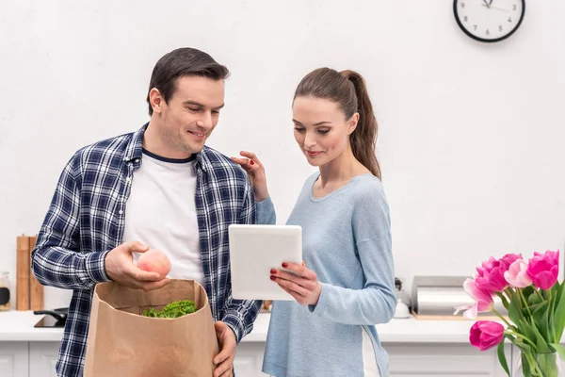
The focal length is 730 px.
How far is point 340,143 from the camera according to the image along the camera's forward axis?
171 cm

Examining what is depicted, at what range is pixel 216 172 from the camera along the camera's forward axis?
1761 mm

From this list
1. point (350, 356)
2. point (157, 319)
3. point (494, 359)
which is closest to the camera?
point (157, 319)

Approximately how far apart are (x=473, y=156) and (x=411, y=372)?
99 centimetres

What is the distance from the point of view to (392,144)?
10.2 feet

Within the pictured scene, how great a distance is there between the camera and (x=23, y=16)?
301 cm

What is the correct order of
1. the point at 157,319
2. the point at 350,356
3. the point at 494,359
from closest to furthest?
the point at 157,319 → the point at 350,356 → the point at 494,359

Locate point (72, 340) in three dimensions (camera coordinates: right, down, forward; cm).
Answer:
(-48, 35, 166)

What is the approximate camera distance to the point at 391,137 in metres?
3.11

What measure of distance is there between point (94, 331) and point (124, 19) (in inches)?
79.3

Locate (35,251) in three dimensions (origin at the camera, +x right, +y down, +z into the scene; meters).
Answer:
(-0.55, 0.14, 1.62)

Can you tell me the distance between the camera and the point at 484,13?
3.08 metres

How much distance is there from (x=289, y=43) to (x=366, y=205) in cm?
159

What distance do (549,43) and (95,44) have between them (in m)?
1.92

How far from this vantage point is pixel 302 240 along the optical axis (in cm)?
172

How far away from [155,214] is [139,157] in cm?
14

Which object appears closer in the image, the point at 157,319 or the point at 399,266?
the point at 157,319

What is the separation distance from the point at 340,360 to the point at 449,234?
1606mm

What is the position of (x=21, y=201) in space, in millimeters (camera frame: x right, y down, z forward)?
(-1089, 53, 3031)

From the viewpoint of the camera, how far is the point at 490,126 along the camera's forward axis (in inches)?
123

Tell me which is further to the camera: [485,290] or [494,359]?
[494,359]

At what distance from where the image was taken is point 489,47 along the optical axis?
10.2 feet

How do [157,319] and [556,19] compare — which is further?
[556,19]
